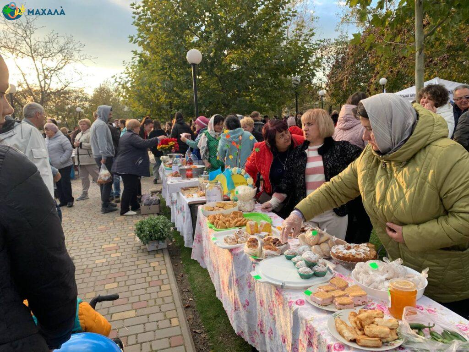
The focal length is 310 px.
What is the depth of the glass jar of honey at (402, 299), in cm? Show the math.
Endpoints: (400, 278), (400, 319)
Actual span ≈ 17.9 cm
Span in pixels = 319 - 278 = 41 px
Depth = focal length · actual span / span in pixels = 310 · 17.9 / 41 = 135.3 cm
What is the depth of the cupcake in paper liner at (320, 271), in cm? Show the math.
Endpoints: (312, 270), (327, 270)
Actual span ≈ 8.5 cm
Span in pixels = 327 - 312 = 15 px
Depth = focal length · actual span / span in pixels = 310 · 8.5 / 15 = 175.7 cm
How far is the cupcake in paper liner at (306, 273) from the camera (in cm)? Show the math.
Endpoints: (297, 273), (313, 273)
Actual span ≈ 8.9 cm
Span in pixels = 313 - 297 = 16 px
Depth = focal length · actual span / span in pixels = 310 · 8.9 / 16 = 172.4 cm
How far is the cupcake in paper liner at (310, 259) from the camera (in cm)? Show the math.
Endpoints: (304, 252), (316, 265)
Actual span ≈ 9.9 cm
Span in pixels = √((316 - 304)² + (265 - 252)²) = 18 px
Depth = focal length · actual span / span in pixels = 310 · 9.9 / 18 = 170.5 cm
